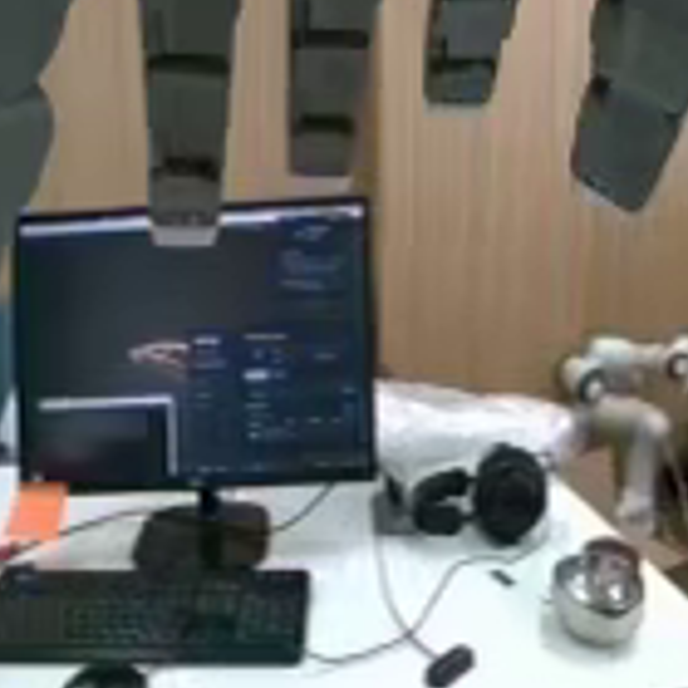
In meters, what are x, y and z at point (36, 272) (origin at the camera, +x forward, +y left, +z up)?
(0.987, 0.461, 0.081)

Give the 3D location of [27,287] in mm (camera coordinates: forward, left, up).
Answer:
(985, 476, 64)

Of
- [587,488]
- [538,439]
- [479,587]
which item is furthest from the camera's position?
[587,488]

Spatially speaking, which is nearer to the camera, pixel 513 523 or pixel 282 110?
pixel 513 523

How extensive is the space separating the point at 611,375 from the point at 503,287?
51.7 centimetres

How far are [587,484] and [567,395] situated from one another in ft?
1.60

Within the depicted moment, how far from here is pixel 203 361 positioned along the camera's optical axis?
3.303 feet

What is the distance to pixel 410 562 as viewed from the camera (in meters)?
1.01

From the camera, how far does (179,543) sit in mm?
1020

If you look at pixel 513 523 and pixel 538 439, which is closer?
pixel 513 523

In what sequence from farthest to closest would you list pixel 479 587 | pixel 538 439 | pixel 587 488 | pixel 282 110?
pixel 282 110 > pixel 587 488 > pixel 538 439 > pixel 479 587

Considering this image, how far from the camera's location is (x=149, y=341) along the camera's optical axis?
1.00 m

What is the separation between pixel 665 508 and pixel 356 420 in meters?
2.44

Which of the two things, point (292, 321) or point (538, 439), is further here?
point (538, 439)

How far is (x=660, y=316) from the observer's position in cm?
294.9

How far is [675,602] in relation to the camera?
92.1 cm

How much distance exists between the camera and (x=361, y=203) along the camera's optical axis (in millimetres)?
1022

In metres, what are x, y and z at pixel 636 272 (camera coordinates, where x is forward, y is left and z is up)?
(2.881, -1.228, 0.227)

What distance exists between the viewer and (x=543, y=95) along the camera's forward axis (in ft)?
8.68

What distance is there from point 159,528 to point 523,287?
198.1cm

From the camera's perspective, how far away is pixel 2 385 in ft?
7.38

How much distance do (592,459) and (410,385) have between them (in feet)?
4.19

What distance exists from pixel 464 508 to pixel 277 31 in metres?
1.88
